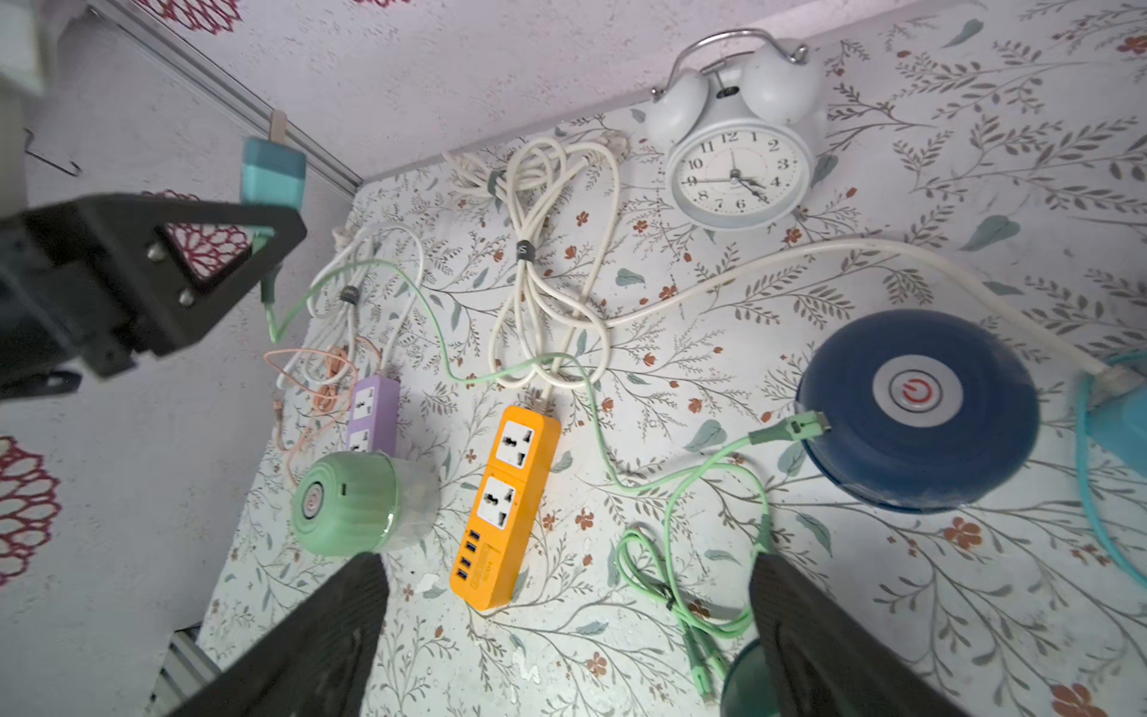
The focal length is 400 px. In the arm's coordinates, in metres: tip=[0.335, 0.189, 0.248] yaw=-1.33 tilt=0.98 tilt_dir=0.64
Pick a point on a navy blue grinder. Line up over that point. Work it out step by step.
Navy blue grinder: at (919, 410)
Spot straight below the gripper: (736, 554)
Gap right in the image ≈ 0.099 m
Gap up in the image ≈ 0.056 m
Image right, in the arm's axes = (cos(yaw), sin(yaw)) = (cos(-1.33), sin(-1.33)) = (0.238, -0.971)
Image up, in the arm's axes = (-sin(yaw), cos(yaw)) = (0.971, 0.238)
Move = gap right × image right + gap up × image up = 0.099 × (0.238, -0.971) + 0.056 × (0.971, 0.238) = (0.078, -0.083) m
Target = tip + move = (0.335, 0.189) + (0.078, -0.083) = (0.413, 0.106) m
Length of the move = √(0.078² + (-0.083)²) = 0.114 m
Lined up before the move (within 0.02 m)? 0.114 ≥ 0.02, so no
